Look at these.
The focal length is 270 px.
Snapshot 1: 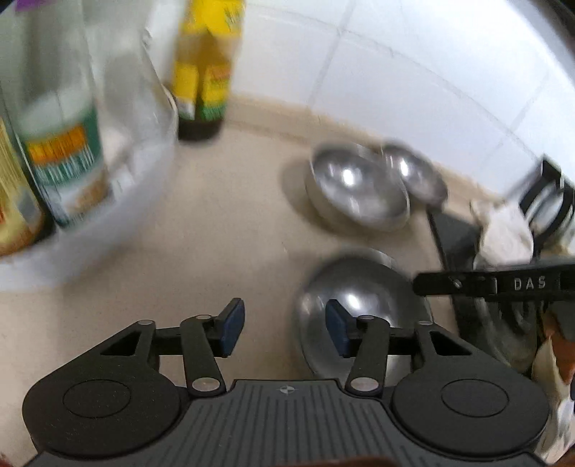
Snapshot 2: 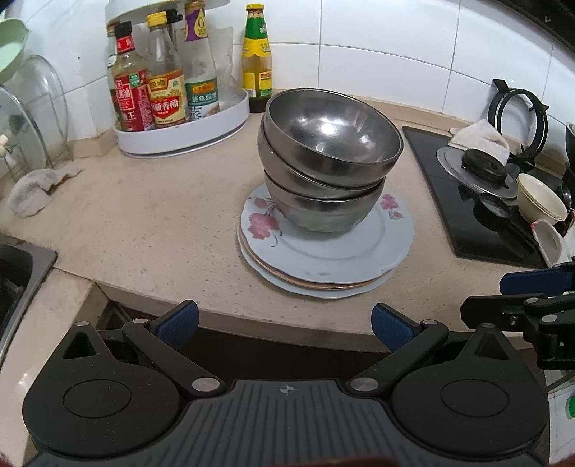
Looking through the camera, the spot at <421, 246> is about 29.6 cm away.
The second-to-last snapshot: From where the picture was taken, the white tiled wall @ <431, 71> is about 28.0 cm away.
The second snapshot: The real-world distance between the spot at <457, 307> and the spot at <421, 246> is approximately 8.7 cm.
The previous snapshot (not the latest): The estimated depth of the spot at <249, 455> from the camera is 4.0 cm.
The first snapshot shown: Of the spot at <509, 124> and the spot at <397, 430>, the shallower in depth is the spot at <397, 430>.
